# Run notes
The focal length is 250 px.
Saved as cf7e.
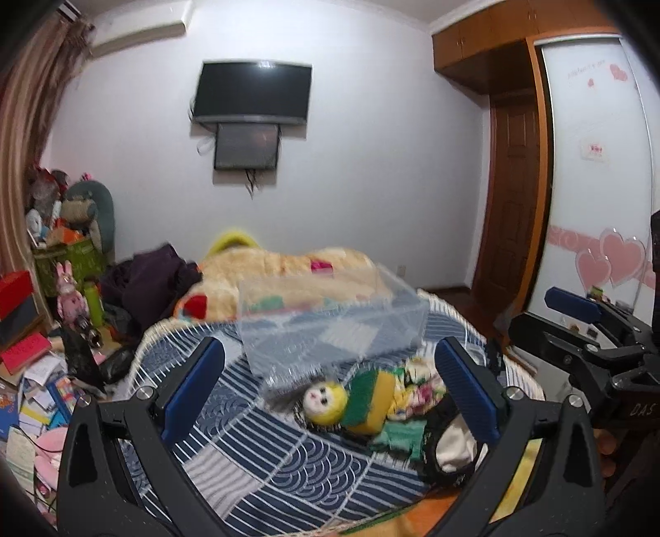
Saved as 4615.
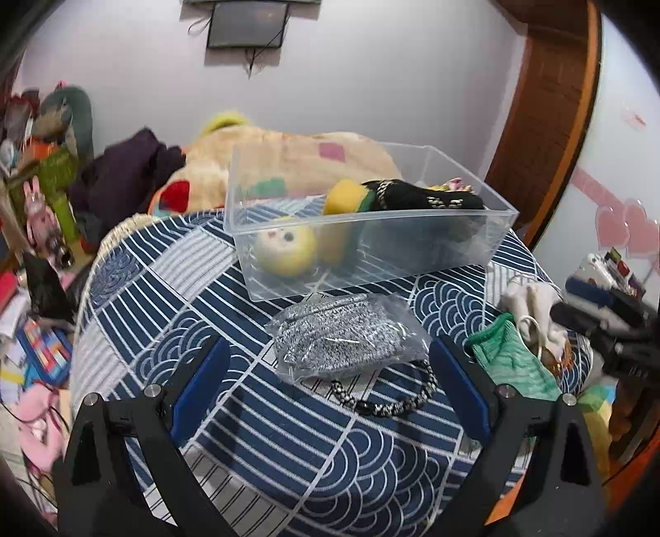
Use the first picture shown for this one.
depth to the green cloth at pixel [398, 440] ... 7.6 inches
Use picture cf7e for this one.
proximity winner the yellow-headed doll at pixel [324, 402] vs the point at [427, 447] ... the point at [427, 447]
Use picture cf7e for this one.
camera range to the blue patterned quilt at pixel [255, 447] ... 8.0 inches
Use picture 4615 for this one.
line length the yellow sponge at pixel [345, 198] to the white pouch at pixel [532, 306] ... 7.0 inches
